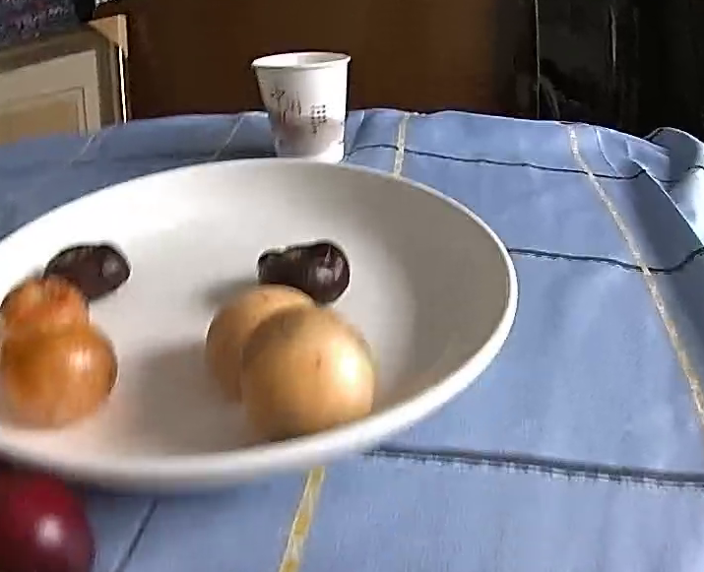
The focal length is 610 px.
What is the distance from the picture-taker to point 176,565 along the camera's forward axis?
16.2cm

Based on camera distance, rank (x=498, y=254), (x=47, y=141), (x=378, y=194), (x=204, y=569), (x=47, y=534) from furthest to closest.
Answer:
(x=47, y=141)
(x=378, y=194)
(x=498, y=254)
(x=204, y=569)
(x=47, y=534)

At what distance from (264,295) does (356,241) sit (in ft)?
0.392

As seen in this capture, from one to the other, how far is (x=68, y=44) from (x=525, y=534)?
140.4 centimetres

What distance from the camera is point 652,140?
591 mm

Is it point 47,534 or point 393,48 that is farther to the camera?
point 393,48

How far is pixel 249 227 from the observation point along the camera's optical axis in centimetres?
34.6

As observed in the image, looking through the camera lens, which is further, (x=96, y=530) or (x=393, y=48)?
(x=393, y=48)

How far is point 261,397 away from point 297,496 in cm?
3.9

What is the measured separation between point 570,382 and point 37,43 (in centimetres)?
143.5

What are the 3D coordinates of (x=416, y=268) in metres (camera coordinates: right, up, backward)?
(0.031, 0.009, -0.299)

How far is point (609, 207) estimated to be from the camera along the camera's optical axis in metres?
0.418

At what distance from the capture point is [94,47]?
3.953ft

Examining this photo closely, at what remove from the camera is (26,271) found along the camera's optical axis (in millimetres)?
291

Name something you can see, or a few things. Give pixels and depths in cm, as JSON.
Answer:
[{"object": "white plate", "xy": [442, 247], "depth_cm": 29.6}, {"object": "paper cup", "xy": [301, 102], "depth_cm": 44.3}]

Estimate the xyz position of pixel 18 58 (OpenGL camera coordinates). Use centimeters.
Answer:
(-74.2, 59.9, -124.0)

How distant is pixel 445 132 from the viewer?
529mm

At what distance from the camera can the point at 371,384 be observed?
187mm
